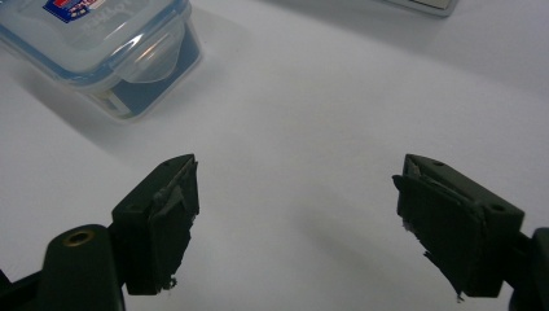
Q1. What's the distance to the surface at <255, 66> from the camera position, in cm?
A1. It's 20.0 centimeters away.

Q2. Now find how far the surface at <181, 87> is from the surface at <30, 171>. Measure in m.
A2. Roughly 0.110 meters.

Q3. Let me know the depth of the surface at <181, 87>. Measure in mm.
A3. The surface at <181, 87> sits about 198 millimeters away.

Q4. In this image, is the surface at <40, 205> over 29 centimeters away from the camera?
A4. no

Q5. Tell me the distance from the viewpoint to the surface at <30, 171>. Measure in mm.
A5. Maybe 179 millimeters.

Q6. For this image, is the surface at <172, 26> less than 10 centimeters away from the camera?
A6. no

